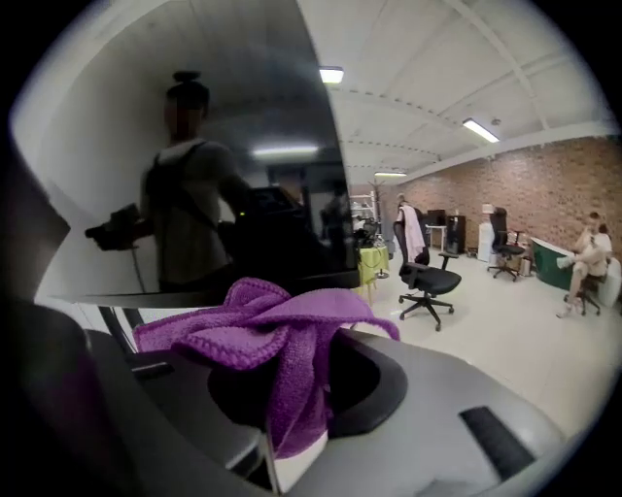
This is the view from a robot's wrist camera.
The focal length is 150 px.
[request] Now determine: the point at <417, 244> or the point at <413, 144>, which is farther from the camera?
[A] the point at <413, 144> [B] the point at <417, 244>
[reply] [A]
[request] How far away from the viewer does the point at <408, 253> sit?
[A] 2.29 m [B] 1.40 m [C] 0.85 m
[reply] [B]
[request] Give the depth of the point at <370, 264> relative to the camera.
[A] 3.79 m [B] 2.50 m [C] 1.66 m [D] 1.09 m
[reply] [C]
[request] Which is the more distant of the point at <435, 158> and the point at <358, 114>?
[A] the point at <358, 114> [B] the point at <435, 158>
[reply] [B]
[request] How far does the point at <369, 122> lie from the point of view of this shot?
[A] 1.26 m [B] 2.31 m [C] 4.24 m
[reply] [B]
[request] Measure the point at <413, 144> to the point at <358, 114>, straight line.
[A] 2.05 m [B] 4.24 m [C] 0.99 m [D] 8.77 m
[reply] [A]
